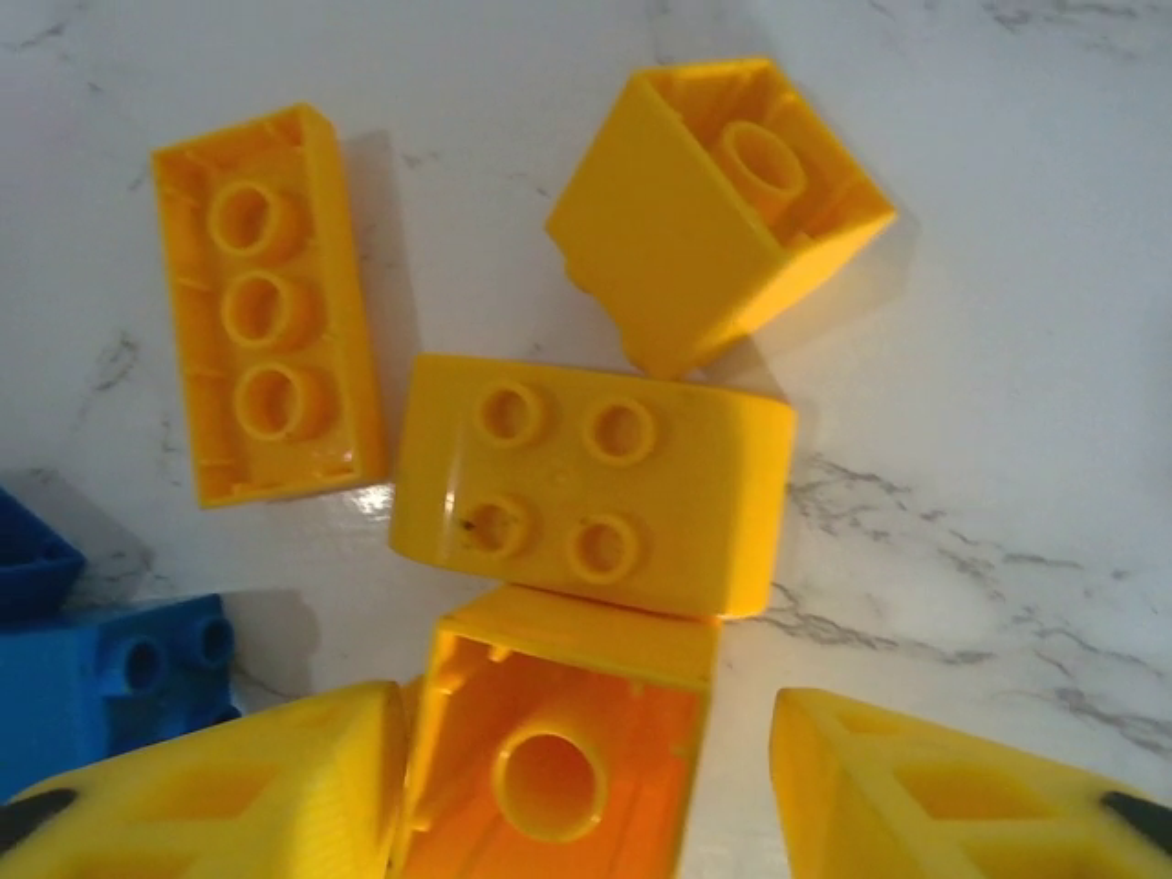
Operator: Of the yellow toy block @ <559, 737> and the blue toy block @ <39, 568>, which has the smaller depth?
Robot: yellow toy block
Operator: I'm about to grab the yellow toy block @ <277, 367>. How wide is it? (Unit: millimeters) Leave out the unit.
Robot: 33
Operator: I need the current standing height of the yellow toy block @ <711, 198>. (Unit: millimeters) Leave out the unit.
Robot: 31
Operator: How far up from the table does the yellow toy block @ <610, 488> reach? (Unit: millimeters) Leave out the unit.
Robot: 24
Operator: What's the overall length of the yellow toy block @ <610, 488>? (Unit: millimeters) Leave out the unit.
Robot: 58
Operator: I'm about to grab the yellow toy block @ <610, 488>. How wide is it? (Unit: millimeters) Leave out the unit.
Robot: 31
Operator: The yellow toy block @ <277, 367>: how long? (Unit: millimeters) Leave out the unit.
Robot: 63
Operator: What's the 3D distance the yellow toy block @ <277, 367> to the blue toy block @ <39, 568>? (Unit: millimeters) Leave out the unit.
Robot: 65
